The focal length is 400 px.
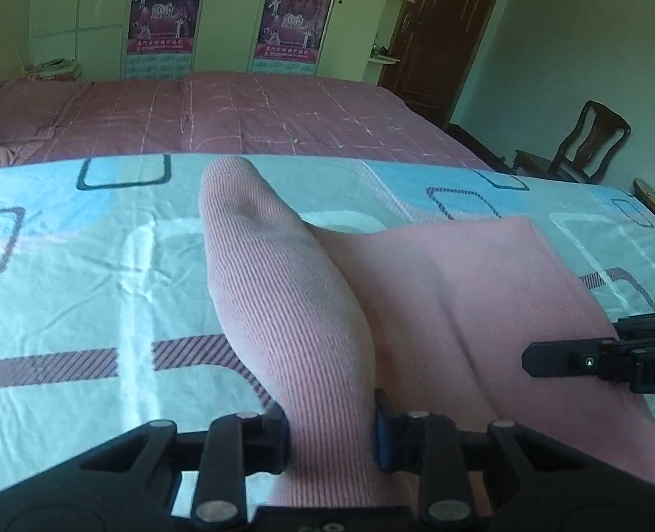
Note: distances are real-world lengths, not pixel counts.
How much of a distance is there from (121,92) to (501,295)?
1.658 m

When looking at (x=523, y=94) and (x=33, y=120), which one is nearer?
(x=33, y=120)

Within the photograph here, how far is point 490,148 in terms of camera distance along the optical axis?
303.4 cm

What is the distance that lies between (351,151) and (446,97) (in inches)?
101.83

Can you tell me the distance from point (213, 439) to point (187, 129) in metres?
1.171

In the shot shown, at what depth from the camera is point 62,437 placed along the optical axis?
17.2 cm

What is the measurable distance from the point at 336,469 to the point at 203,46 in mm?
2345

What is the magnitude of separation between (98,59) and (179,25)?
1.605 ft

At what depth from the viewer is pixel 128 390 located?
0.686 ft

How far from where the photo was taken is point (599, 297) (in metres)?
0.418

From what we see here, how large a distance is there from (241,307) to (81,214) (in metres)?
0.270

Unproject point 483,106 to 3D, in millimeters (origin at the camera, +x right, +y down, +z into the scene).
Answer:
(1331, -1411, 3056)

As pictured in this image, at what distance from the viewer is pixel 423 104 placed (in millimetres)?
3153

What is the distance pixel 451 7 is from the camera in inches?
101.34

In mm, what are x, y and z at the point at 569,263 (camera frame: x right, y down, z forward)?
(321, -11, 457)

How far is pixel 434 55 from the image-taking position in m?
2.852

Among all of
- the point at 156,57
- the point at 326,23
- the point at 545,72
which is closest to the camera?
the point at 156,57

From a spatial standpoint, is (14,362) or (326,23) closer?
(14,362)

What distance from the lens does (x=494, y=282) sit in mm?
221

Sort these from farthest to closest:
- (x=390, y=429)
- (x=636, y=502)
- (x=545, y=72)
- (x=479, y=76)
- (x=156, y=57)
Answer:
(x=479, y=76), (x=545, y=72), (x=156, y=57), (x=390, y=429), (x=636, y=502)

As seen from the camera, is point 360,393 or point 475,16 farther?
point 475,16

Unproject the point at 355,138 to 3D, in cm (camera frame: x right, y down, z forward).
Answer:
(8.4, -39.8, 118.3)

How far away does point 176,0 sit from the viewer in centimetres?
167.7
